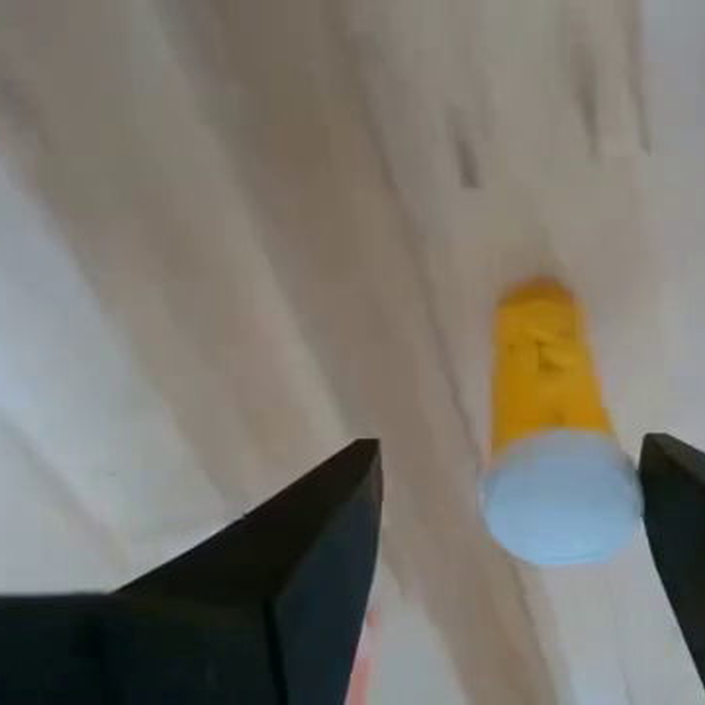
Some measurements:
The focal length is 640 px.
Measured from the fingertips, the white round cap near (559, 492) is 1.3 centimetres away.
